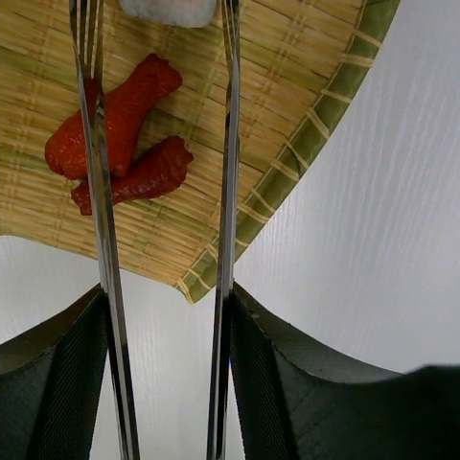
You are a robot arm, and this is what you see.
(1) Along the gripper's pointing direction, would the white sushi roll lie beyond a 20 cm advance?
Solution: nope
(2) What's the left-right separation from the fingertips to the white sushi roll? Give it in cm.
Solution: right by 1.1 cm
